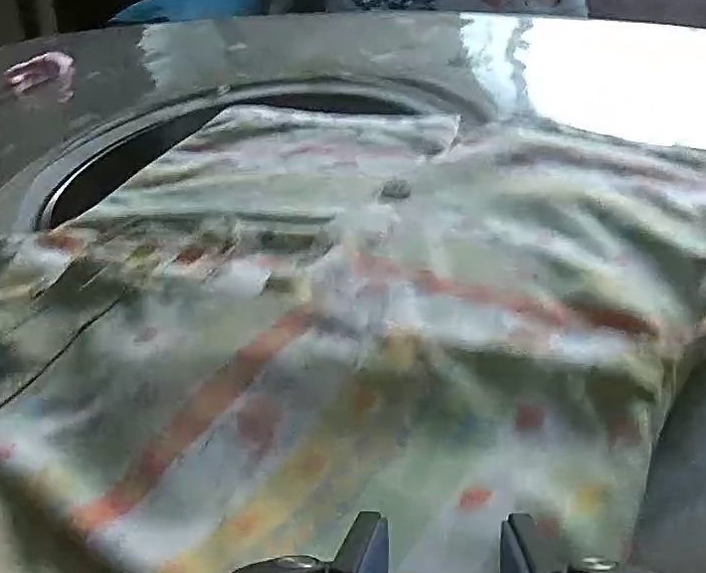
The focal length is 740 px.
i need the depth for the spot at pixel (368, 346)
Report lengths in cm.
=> 23.3 centimetres
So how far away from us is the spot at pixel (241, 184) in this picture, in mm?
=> 392 millimetres
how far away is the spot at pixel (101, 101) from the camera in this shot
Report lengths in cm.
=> 57.0 centimetres
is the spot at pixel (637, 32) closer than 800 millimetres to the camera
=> yes
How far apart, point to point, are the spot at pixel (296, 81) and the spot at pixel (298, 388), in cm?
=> 36.8 centimetres
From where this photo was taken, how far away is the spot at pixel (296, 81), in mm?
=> 540 millimetres
